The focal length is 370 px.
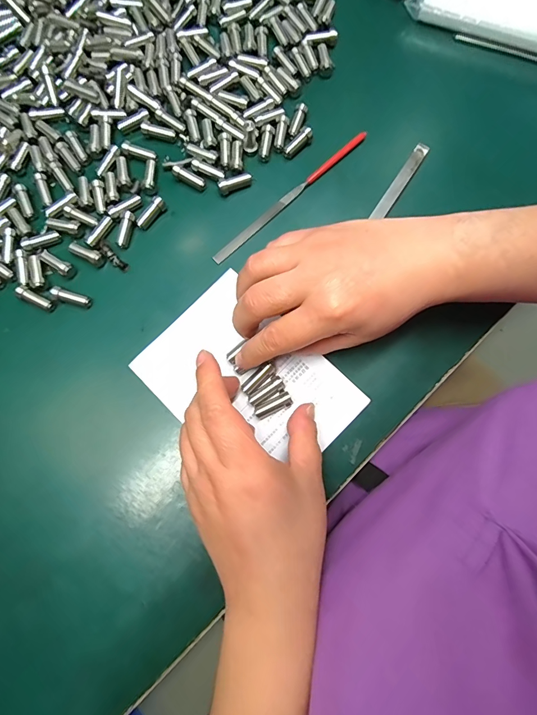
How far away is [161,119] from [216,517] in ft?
1.00

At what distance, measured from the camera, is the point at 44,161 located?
295mm

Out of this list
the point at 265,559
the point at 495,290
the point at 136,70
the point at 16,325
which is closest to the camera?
the point at 265,559

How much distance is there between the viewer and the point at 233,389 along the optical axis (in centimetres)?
25.5

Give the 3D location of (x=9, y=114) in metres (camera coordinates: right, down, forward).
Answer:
(-0.211, -0.198, 0.304)

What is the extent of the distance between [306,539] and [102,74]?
0.38 meters

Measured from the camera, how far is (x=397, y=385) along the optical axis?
265 millimetres

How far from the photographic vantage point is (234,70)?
312 millimetres

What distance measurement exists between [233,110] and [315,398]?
24.4cm

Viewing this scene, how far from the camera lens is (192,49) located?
318 millimetres

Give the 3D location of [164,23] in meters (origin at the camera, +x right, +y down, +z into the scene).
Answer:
(-0.090, -0.289, 0.322)

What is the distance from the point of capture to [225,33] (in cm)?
32.2

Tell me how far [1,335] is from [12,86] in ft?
0.69

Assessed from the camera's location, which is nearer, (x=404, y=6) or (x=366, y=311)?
(x=366, y=311)

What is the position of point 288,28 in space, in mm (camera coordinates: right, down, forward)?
(17, -284, 322)

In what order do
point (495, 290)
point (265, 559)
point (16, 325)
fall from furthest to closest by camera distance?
point (16, 325) → point (495, 290) → point (265, 559)

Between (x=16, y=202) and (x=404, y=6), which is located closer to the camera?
(x=16, y=202)

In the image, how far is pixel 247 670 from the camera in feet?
0.64

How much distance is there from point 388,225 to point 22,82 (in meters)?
0.33

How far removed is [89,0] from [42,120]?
0.12m

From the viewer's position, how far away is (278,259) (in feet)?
0.70

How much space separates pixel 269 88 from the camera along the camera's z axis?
0.31 meters

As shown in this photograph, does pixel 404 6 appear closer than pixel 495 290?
No
